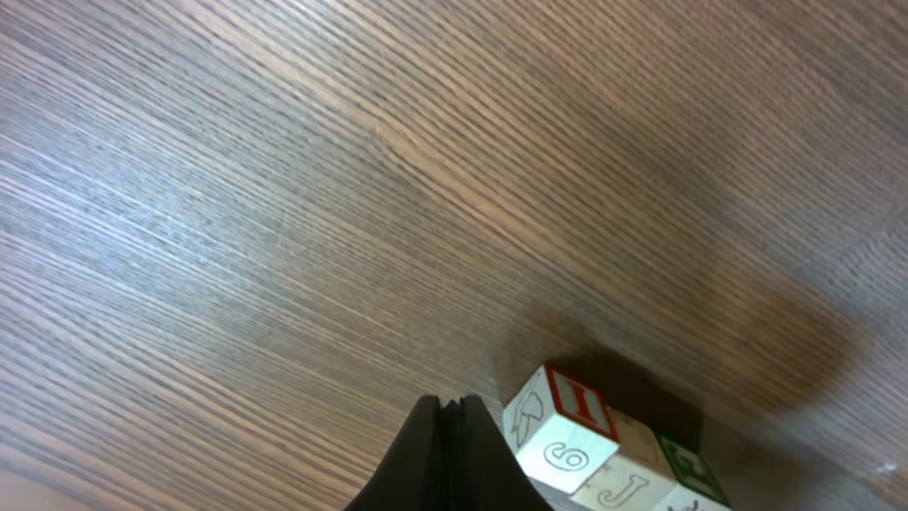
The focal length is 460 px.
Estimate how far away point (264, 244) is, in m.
0.171
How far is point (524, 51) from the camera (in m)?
0.144
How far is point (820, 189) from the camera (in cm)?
16.0
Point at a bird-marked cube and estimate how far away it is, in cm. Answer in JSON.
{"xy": [559, 423], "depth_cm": 16.3}
